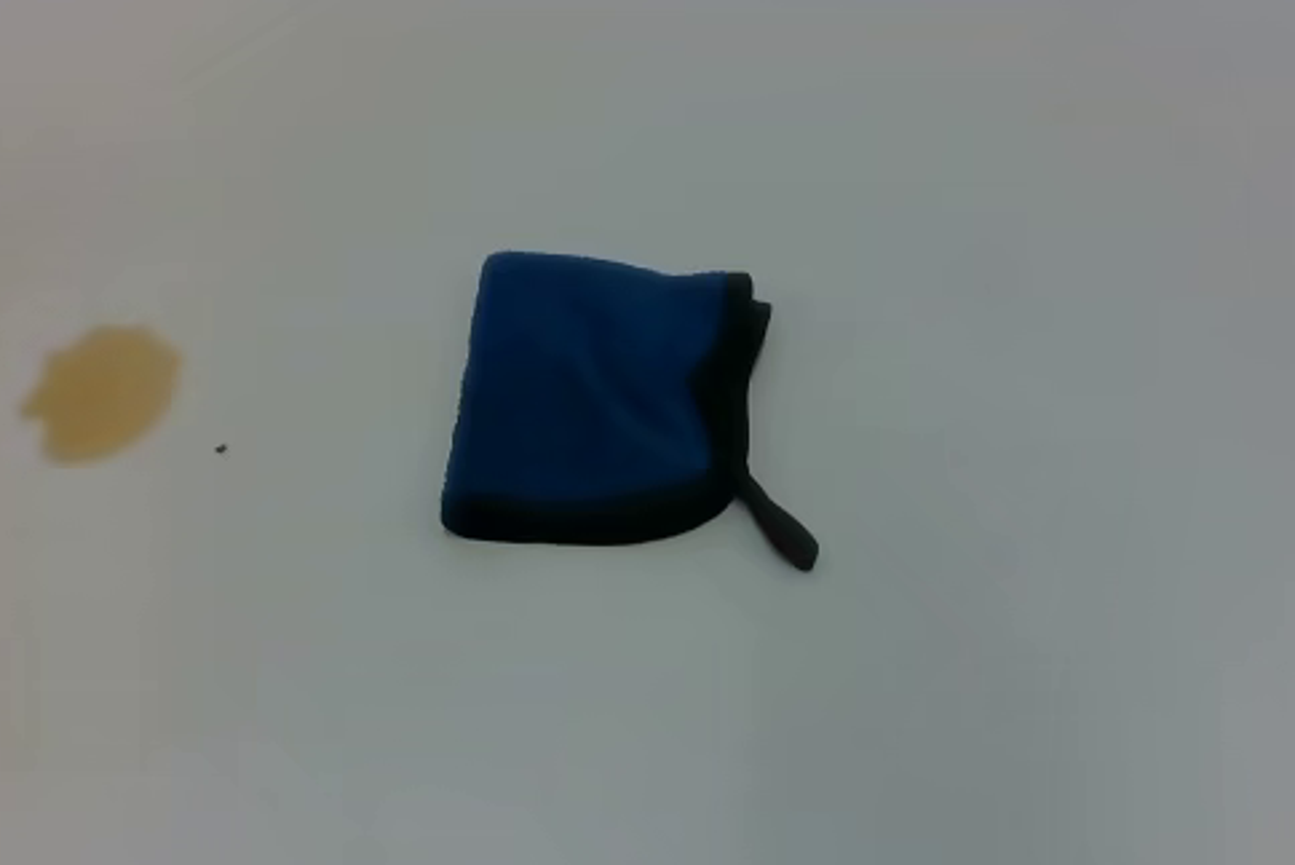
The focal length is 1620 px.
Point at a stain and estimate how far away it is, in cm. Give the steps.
Position in the image: (105, 389)
Opposite edges: (43, 431), (171, 349)
Apparent size = √((171 − 43)² + (431 − 349)²) = 152 px
Physical size ≈ 5.5 cm
Depth = focal length × physical size / apparent size = 1620 × 5.5 / 152 = 58.6 cm
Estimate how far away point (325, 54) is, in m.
0.702
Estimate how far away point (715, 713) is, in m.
0.529
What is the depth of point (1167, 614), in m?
0.548
